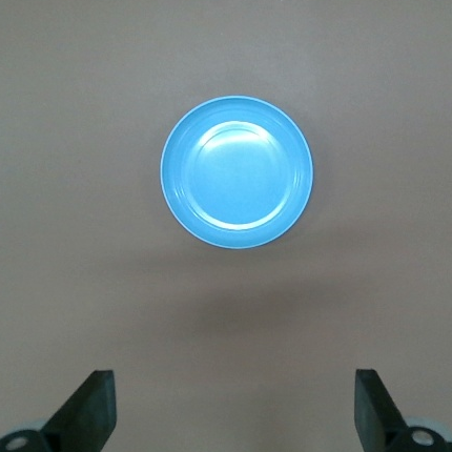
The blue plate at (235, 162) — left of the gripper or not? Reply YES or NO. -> YES
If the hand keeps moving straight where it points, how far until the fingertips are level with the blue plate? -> 38.7 cm
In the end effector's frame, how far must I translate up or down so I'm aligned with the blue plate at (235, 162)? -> up 11.1 cm
